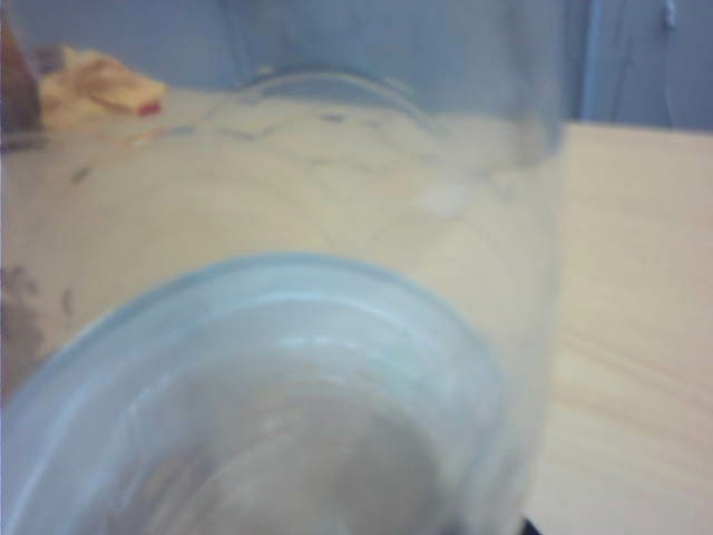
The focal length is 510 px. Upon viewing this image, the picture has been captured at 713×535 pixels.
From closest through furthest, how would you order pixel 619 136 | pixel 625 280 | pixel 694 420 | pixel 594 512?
pixel 594 512 < pixel 694 420 < pixel 625 280 < pixel 619 136

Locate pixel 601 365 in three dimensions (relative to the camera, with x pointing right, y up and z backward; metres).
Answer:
(0.125, -0.052, -0.268)

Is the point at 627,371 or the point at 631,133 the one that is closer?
the point at 627,371

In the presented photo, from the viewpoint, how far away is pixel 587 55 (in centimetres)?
160.2

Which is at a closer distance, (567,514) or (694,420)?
(567,514)

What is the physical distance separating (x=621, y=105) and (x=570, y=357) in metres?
1.621

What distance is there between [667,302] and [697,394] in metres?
0.072

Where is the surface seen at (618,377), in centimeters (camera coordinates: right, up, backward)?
(13.1, -5.7, -26.0)

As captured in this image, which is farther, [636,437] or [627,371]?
[627,371]

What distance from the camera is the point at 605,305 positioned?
0.307 m

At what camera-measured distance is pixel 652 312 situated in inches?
11.66

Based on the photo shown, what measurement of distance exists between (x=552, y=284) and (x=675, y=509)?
0.512 ft

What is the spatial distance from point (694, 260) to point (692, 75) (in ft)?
4.753

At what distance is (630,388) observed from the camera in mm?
253

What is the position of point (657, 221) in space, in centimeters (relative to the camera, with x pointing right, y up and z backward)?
(21.9, 3.3, -37.8)

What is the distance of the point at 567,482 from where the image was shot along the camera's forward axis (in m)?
0.216

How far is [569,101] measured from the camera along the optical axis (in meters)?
1.708

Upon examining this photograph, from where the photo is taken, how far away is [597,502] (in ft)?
0.680

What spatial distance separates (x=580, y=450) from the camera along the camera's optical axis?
0.228 metres

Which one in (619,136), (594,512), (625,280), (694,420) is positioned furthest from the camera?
(619,136)

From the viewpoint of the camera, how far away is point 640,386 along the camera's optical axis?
254 mm

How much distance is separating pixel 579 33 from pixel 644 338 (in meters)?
1.597
